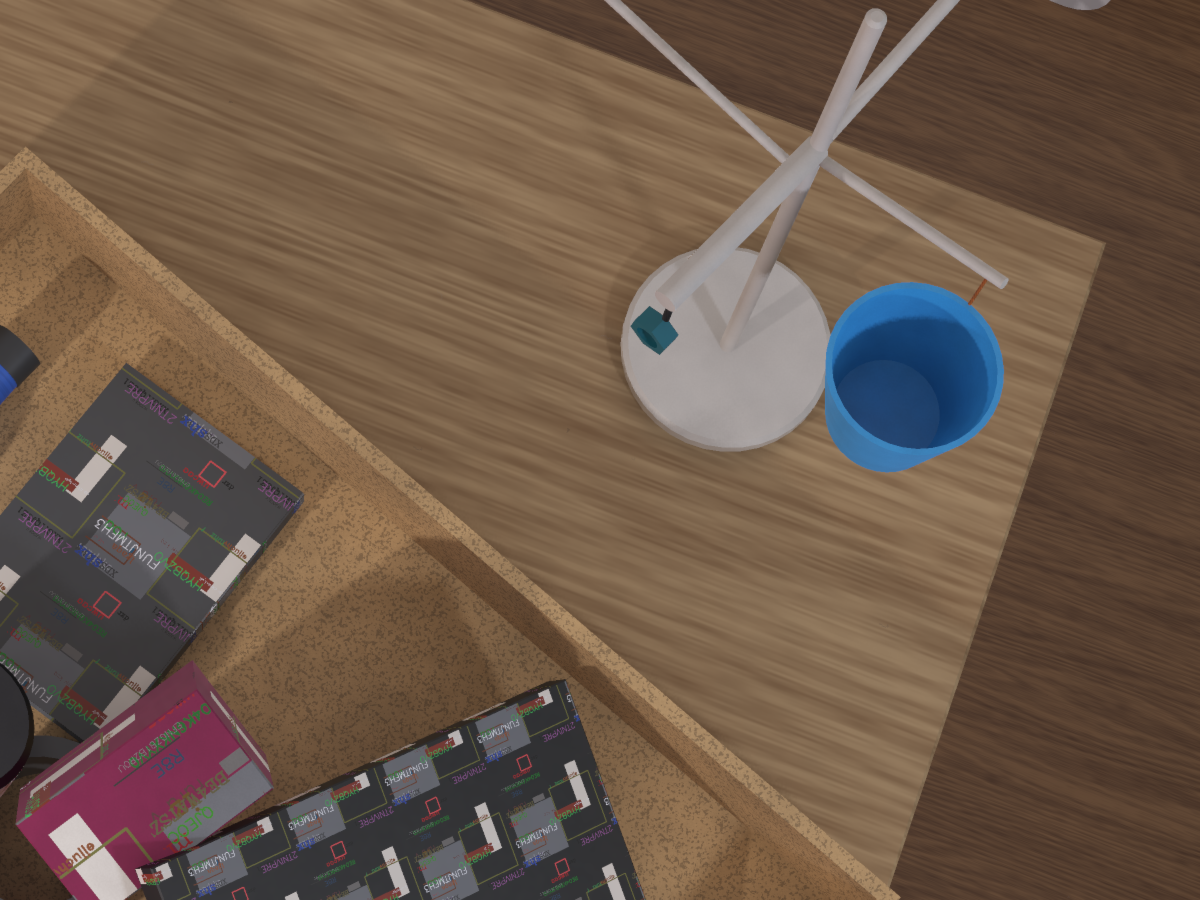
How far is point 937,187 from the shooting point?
1790 mm

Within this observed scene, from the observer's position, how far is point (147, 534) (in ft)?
5.478

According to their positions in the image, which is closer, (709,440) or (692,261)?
(692,261)

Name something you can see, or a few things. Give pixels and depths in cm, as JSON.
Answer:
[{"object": "cup", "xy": [909, 376], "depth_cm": 152.4}, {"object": "box", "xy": [143, 788], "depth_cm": 150.4}]

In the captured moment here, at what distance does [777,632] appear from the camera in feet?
5.610

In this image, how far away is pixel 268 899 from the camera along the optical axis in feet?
4.984

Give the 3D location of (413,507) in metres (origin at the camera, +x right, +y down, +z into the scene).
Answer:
(-0.097, 0.030, 1.643)

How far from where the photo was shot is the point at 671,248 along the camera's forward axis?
1.764 m

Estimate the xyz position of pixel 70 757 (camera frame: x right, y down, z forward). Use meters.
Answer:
(-0.261, 0.152, 1.561)

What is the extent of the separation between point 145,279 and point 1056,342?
50.7 centimetres

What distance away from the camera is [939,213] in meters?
1.786

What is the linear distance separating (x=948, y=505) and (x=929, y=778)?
0.895 metres

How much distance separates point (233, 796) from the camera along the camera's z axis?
151.1 cm

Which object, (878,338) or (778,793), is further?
(778,793)

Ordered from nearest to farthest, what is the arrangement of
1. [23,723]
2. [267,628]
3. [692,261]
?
1. [692,261]
2. [23,723]
3. [267,628]

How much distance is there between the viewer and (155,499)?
1.675 metres

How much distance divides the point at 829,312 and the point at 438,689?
0.307 meters

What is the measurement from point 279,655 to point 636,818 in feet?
0.682
